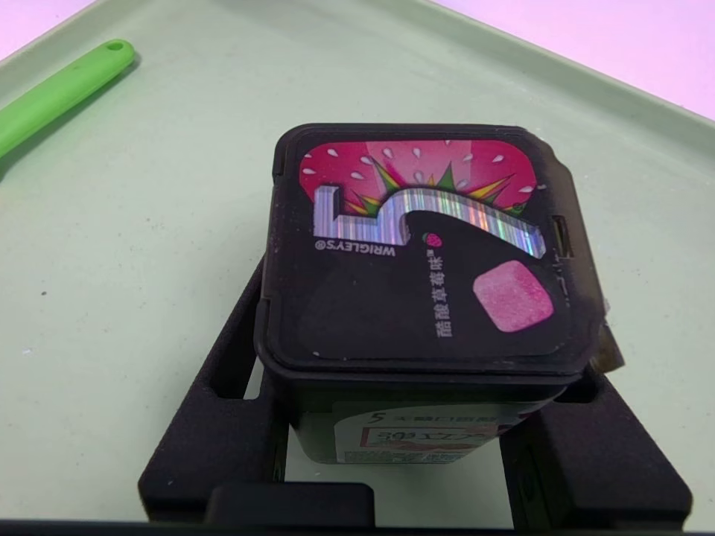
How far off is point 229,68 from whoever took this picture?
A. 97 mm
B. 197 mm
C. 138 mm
B
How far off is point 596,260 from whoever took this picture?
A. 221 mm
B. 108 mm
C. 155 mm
C
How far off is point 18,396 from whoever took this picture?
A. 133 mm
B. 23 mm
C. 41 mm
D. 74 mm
A
